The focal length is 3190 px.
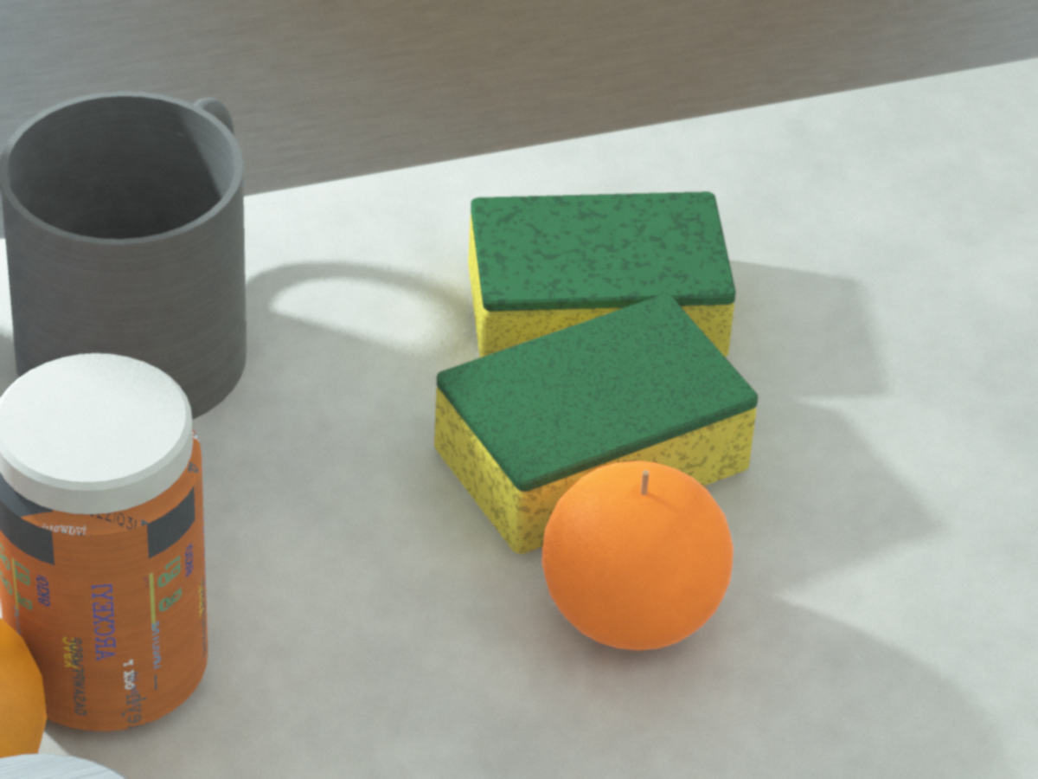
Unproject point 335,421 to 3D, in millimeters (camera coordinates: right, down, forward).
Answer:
(-72, 13, 1247)

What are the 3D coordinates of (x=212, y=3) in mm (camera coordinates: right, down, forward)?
(-262, -330, 2726)

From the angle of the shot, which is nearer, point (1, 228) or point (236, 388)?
point (236, 388)

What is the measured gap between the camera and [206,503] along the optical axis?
1211 millimetres

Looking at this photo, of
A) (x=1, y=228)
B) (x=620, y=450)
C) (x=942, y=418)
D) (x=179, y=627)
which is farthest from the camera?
(x=1, y=228)

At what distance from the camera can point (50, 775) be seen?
36.19 inches

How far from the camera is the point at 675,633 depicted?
1.140 metres

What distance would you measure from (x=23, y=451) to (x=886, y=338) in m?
0.400

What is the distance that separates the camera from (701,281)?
4.147 feet

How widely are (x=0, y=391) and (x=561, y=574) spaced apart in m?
0.255

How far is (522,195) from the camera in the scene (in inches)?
53.32

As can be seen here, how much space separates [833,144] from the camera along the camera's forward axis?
138.9cm

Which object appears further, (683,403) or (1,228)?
(1,228)

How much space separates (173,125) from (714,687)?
0.307m

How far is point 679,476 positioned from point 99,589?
21.7 cm

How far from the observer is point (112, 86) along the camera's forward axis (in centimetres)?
263.5

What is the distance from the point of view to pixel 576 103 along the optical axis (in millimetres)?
2646
